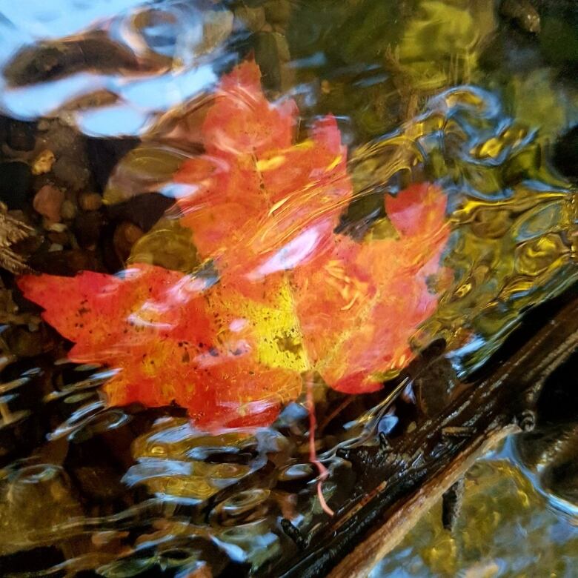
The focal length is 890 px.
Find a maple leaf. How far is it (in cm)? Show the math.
Location: (258, 278)
Edges: (75, 361), (433, 186)
Size in pixels = sqrt((433 - 75)**2 + (361 - 186)**2) = 398 px
True size ~ 10.7 cm
Depth = focal length * true size / size in pixels = 890 * 10.7 / 398 = 23.9 cm
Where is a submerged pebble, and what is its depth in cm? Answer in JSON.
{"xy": [49, 202], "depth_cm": 22.1}
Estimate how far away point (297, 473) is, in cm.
25.4
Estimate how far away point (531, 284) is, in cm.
27.2
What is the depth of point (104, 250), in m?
0.225
